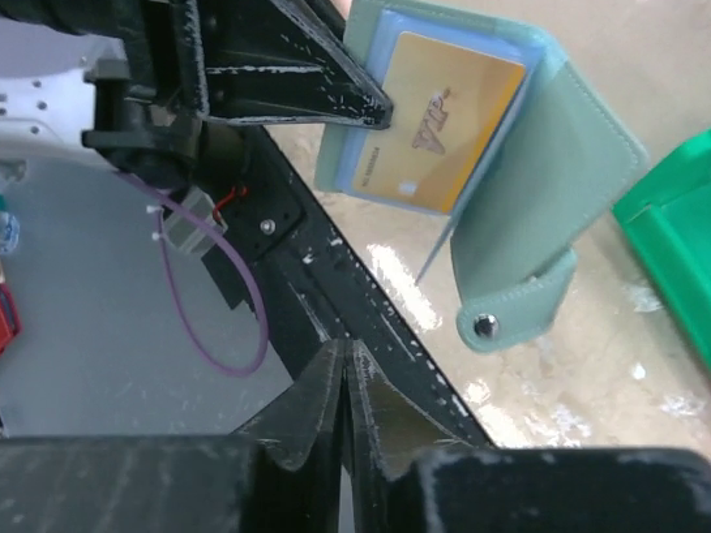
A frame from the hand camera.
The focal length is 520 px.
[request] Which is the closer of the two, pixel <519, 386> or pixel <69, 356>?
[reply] Pixel <519, 386>
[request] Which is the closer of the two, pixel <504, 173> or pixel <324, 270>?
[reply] Pixel <504, 173>
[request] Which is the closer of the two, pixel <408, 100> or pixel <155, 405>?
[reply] Pixel <408, 100>
